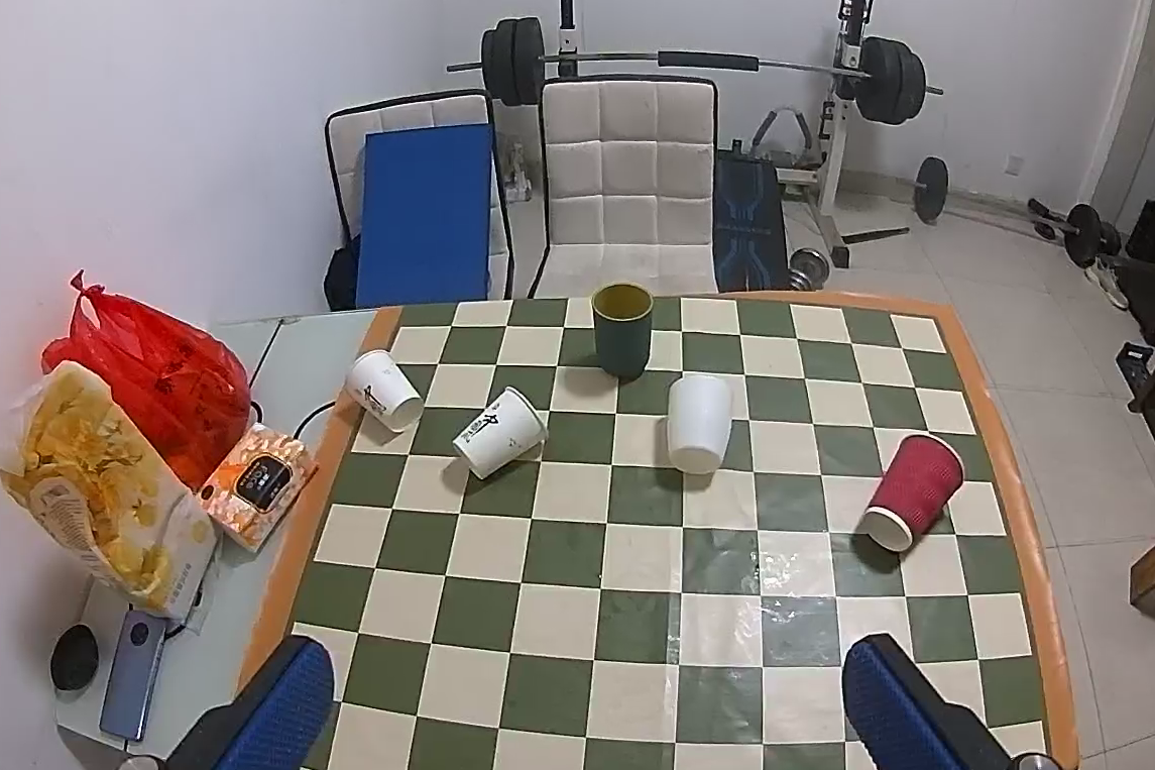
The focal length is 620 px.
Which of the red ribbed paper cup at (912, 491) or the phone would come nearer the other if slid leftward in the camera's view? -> the red ribbed paper cup
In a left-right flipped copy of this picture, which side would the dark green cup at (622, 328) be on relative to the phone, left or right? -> left
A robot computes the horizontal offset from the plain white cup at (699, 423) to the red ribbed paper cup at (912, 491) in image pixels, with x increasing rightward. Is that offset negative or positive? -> positive
